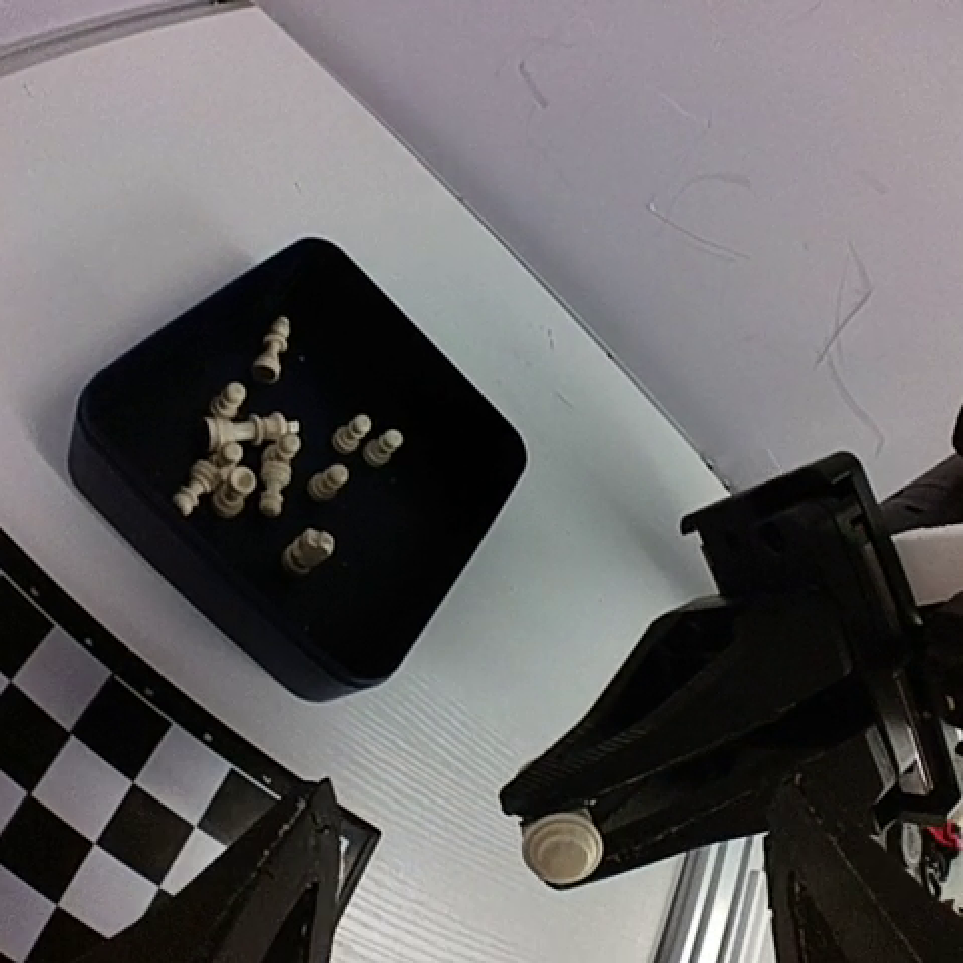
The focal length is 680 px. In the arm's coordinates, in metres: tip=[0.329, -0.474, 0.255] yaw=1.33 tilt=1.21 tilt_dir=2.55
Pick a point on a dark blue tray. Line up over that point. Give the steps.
Dark blue tray: at (414, 542)
Where the gripper would land: (199, 837)
Offset right in the image ≈ 0.090 m
Offset up in the image ≈ 0.181 m
Image right, in the arm's axes = (cos(yaw), sin(yaw)) = (cos(1.33), sin(1.33)) = (0.238, 0.971)
Image up, in the arm's axes = (-sin(yaw), cos(yaw)) = (-0.971, 0.238)
Move = offset right · image right + offset up · image up = 0.090 · (0.238, 0.971) + 0.181 · (-0.971, 0.238) = (-0.154, 0.130) m
Target = tip + move = (0.329, -0.474) + (-0.154, 0.130) = (0.175, -0.344) m
Distance to move = √((-0.154)² + 0.130²) = 0.202 m
Lined up already (within 0.02 m)? 0.202 ≥ 0.02, so no
